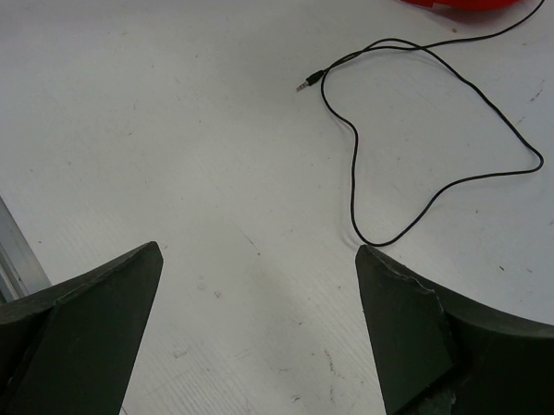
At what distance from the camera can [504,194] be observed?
0.321 metres

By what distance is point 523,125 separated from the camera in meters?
0.349

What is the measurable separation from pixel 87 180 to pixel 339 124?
0.252 metres

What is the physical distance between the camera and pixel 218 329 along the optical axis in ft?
0.939

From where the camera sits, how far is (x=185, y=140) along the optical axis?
359mm

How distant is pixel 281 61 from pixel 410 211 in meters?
0.211

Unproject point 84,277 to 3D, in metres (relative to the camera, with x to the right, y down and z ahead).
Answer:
(-0.056, 0.020, 0.104)

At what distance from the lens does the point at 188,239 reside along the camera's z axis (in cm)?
31.8

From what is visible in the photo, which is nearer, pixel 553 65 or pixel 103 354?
pixel 103 354

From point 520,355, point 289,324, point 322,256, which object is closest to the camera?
point 520,355

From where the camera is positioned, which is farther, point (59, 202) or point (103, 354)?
point (59, 202)

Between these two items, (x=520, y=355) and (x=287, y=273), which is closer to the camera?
(x=520, y=355)

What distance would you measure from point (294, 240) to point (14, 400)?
0.255 metres

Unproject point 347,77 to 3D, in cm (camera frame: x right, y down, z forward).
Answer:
(7.4, -13.7, 38.3)

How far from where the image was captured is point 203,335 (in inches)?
11.21

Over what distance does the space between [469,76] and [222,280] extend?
323 millimetres

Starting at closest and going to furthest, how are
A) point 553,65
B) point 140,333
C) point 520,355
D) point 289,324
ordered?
point 520,355, point 140,333, point 289,324, point 553,65

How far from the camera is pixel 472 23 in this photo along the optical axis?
1.327 ft

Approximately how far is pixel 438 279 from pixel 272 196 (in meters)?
0.157

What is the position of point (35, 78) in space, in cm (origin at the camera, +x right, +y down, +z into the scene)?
(-27.2, -14.6, 40.3)

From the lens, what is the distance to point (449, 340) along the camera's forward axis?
0.073m

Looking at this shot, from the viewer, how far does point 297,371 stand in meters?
0.271

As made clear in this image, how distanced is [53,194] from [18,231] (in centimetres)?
4.4
